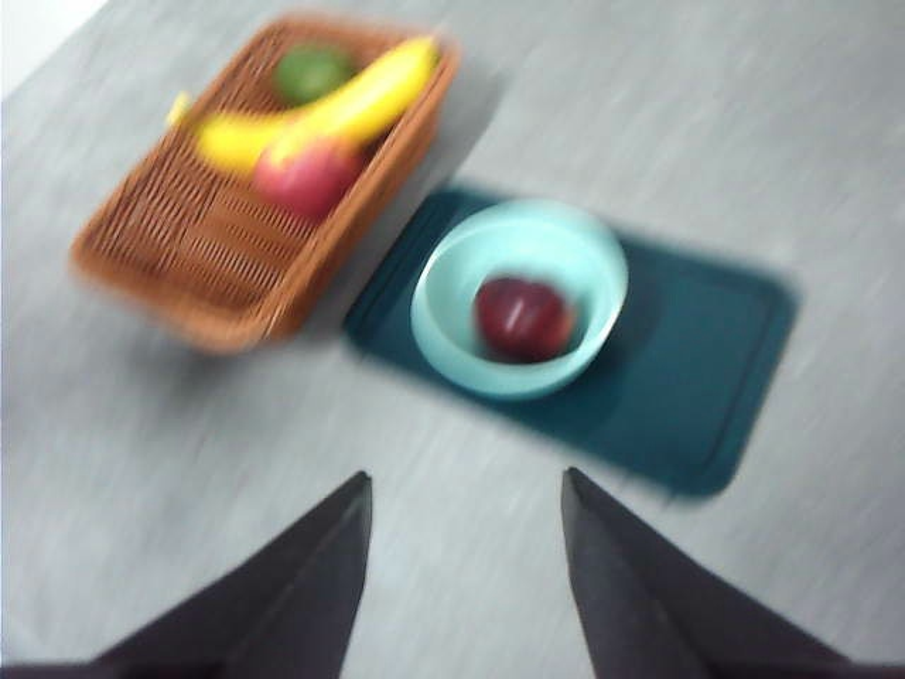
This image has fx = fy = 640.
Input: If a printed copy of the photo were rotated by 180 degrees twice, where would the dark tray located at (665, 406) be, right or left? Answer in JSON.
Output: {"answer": "right"}
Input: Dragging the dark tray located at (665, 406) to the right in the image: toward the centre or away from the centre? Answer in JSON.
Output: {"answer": "away from the centre"}
